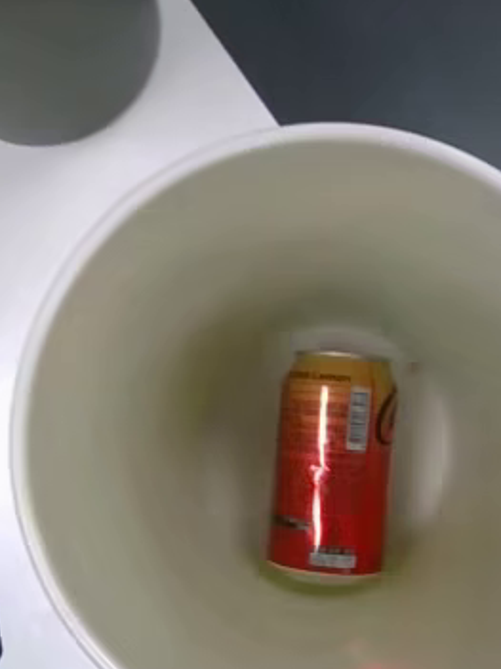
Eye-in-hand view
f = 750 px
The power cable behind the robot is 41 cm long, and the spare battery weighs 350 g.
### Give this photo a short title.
Red can in a pale bin

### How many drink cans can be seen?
Just one

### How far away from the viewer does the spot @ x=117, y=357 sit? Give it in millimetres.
approximately 317 mm

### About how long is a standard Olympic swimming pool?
An Olympic swimming pool is 50 metres long.

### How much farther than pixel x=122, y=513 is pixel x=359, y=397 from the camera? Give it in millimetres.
approximately 67 mm

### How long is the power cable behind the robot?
41 cm

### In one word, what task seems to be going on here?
Sorting

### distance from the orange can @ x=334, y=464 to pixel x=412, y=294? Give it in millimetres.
approximately 95 mm

